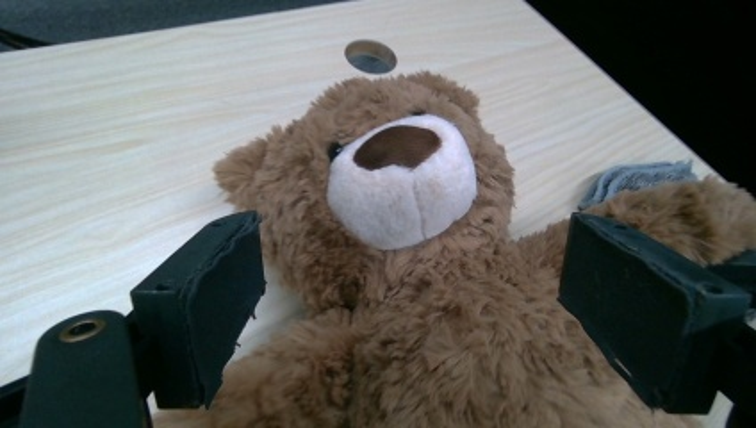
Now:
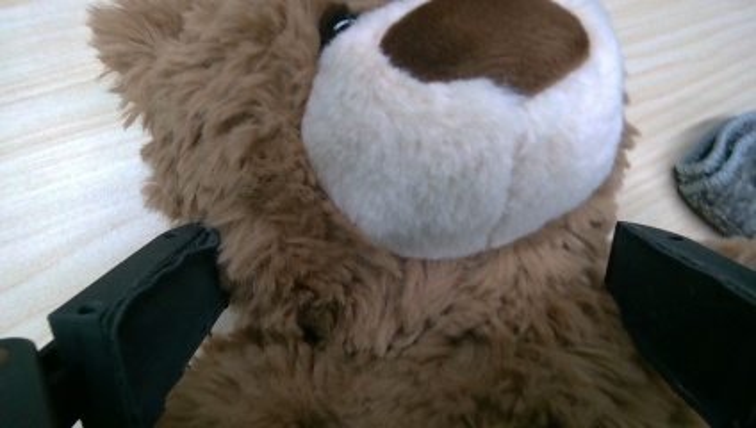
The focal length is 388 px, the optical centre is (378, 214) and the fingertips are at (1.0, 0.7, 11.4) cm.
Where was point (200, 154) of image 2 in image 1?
[283, 219]
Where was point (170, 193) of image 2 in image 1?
[269, 241]
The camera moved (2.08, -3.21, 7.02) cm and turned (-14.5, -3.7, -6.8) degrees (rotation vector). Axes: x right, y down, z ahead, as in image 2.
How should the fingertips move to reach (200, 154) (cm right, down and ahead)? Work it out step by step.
Same point in image 1: (283, 219)
Lens distortion: small
Without the rotation = (283, 219) rotated by (14.5, 3.7, 6.8) degrees = (313, 110)
Parallax in x = 313 - 200 = 113 px
Pixels from centre = 313 - 378 = -65 px
Depth = (focal length × move right - pixels from centre × move ahead) / parallax = (388 × 2.08 - (-65) × 7.02) / 113 = (807.04 - (-456.3)) / 113 = 1263.34 / 113 = 11.2 cm
Right of the camera = (x - centre x) × depth / focal length = (200 - 378) × 11.2 / 388 = -5.1 cm
Down from the camera = (y - centre y) × depth / focal length = (154 - 214) × 11.2 / 388 = -1.7 cm
From the fingertips = (right, down, depth) - fingertips = (-5.1, -1.7, 11.2) - (1.0, 0.7, 11.4) = (-6.1, -2.4, -0.2) cm
Between the fingers? no
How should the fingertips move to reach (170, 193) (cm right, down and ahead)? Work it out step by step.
Same point in image 1: (269, 241)
Lens distortion: small
Without the rotation = (269, 241) rotated by (14.5, 3.7, 6.8) degrees = (297, 131)
Parallax in x = 297 - 170 = 127 px
Pixels from centre = 297 - 378 = -81 px
Depth = (focal length × move right - pixels from centre × move ahead) / parallax = (388 × 2.08 - (-81) × 7.02) / 127 = (807.04 - (-568.62)) / 127 = 1375.66 / 127 = 10.8 cm
Right of the camera = (x - centre x) × depth / focal length = (170 - 378) × 10.8 / 388 = -5.8 cm
Down from the camera = (y - centre y) × depth / focal length = (193 - 214) × 10.8 / 388 = -0.6 cm
From the fingertips = (right, down, depth) - fingertips = (-5.8, -0.6, 10.8) - (1.0, 0.7, 11.4) = (-6.8, -1.3, -0.6) cm
Between the fingers? no
